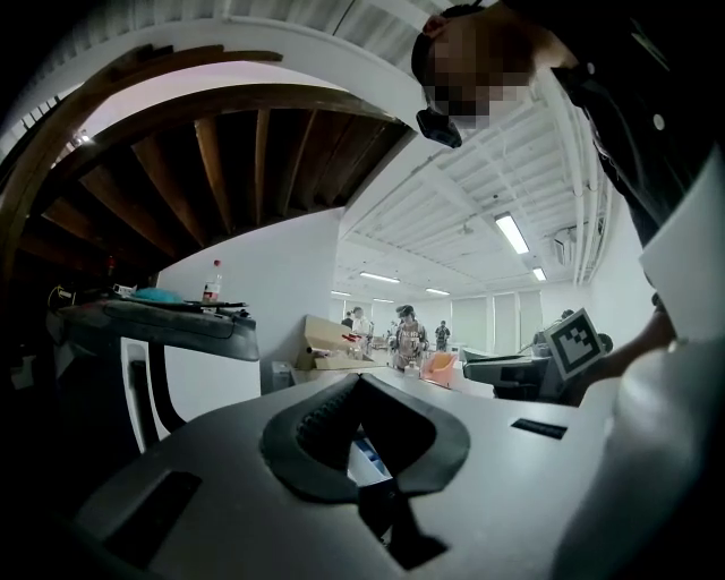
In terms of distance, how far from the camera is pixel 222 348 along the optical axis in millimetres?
350

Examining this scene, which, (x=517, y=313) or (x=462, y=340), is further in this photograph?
(x=462, y=340)

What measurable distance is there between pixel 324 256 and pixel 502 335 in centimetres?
568.3

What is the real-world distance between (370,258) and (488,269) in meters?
2.920

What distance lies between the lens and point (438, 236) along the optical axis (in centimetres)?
258.2

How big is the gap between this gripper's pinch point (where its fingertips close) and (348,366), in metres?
1.014

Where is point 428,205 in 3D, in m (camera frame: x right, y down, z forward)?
(0.899, -1.082, 1.985)

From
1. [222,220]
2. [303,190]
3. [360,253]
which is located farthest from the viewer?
[360,253]

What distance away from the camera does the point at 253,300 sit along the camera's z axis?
1.454 m

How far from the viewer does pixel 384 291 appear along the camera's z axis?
19.018ft

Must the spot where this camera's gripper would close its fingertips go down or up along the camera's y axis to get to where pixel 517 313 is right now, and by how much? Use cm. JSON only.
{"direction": "down", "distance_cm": 66.1}

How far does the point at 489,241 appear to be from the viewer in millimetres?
2464

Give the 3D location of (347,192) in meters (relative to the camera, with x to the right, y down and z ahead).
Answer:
(-0.138, -1.136, 1.829)

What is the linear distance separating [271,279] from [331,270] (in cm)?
67.2

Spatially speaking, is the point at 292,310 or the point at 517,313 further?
the point at 517,313

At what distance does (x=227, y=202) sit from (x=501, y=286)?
6211mm

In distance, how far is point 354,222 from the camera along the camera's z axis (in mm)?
2156

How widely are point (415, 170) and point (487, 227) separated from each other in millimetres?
1380

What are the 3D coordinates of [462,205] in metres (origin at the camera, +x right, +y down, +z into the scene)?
(1.129, -0.913, 1.583)

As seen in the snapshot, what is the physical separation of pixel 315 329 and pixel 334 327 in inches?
9.34

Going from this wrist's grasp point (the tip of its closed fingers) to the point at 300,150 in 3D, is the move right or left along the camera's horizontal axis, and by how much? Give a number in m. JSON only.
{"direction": "left", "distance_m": 0.365}

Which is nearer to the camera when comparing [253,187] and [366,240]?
[253,187]

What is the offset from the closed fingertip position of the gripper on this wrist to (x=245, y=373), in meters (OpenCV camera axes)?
(-0.318, 0.176, 0.277)

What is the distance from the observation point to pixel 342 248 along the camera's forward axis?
11.554 feet

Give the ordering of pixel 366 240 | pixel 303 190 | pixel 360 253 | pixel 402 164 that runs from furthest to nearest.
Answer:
pixel 360 253, pixel 366 240, pixel 303 190, pixel 402 164

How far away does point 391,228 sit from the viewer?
2651 mm

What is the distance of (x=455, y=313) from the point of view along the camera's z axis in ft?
18.675
